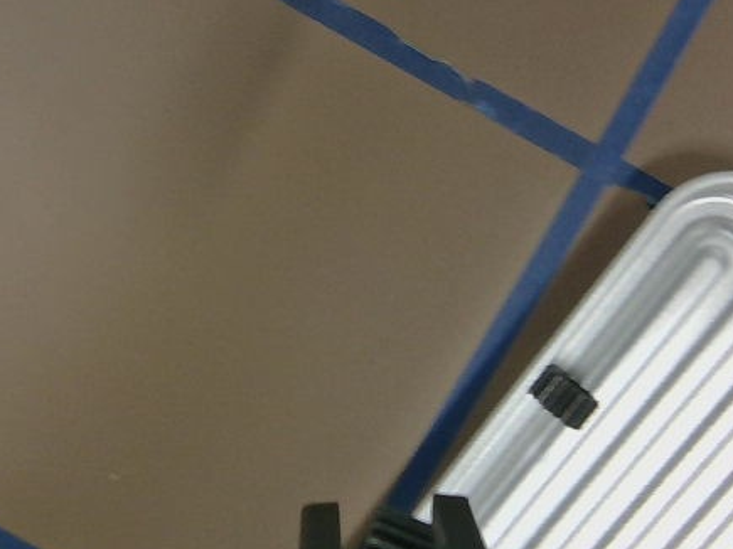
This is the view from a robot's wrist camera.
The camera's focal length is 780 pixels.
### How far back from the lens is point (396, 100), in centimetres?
27.0 cm

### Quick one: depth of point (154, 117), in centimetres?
27.5 cm

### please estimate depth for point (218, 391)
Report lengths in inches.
11.4 in

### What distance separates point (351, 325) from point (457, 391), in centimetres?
4.5 cm

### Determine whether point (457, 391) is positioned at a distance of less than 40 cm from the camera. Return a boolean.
True

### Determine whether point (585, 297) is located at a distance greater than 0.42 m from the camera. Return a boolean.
False

